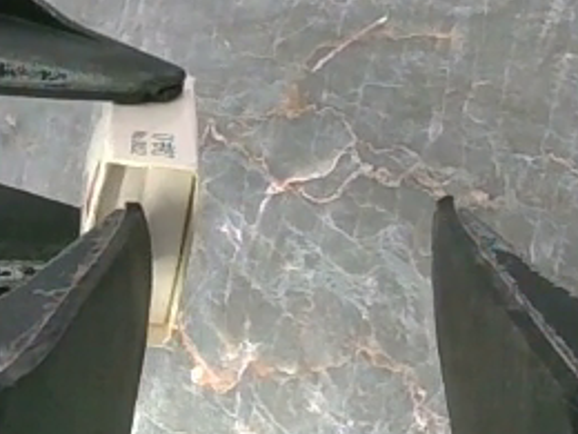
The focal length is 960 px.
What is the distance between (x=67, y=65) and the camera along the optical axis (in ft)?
0.548

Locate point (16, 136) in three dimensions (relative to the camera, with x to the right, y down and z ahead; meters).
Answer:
(-0.136, -0.041, 0.481)

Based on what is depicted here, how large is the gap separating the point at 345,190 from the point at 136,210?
133 mm

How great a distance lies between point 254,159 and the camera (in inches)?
12.11

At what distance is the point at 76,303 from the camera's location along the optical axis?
0.103 metres

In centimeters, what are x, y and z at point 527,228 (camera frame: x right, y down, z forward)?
(5.3, 0.2, 21.5)

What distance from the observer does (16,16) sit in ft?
0.628

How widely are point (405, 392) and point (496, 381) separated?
138mm

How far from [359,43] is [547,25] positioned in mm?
68

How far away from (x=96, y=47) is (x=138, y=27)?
8.58 inches

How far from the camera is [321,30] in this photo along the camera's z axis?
289mm

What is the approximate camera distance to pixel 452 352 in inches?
5.14

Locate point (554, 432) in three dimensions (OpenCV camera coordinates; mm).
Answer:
(22, 17, 80)

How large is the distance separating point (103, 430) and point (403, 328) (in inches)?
5.41

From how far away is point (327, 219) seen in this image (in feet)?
0.894

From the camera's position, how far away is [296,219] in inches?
11.17

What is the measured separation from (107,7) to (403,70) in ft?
0.668

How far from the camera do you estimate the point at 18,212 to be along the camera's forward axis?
19.7 cm
